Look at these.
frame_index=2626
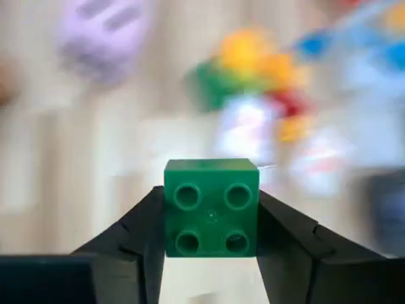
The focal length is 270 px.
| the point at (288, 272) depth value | 73 mm |
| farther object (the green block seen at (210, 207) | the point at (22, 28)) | The point at (22, 28) |
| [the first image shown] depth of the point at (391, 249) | 425 mm |
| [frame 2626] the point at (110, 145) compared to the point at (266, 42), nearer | The point at (110, 145) |
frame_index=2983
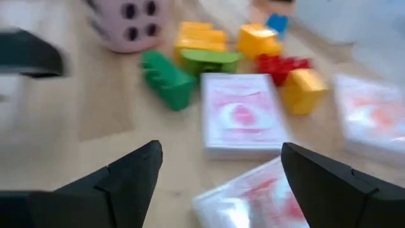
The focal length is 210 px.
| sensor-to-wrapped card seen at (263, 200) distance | 127 mm |
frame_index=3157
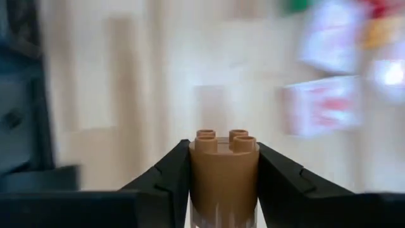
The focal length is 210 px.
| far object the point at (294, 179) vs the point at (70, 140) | The point at (70, 140) |
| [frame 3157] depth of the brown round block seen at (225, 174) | 79 mm |
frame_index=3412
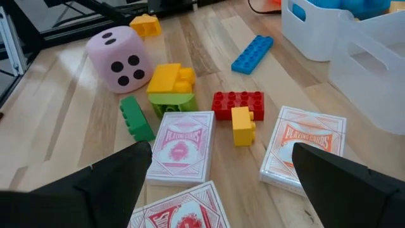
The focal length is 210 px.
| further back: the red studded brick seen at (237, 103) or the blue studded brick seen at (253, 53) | The blue studded brick |
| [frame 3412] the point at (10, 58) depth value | 453 mm |
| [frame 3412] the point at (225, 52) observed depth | 371 mm |
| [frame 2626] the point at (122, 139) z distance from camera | 329 mm |
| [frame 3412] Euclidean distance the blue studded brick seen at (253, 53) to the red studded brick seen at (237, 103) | 120 mm |
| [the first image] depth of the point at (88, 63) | 328 mm |
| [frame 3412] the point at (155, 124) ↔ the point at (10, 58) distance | 422 mm |
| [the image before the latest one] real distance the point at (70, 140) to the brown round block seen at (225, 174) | 183 mm |
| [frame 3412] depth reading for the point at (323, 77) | 287 mm |
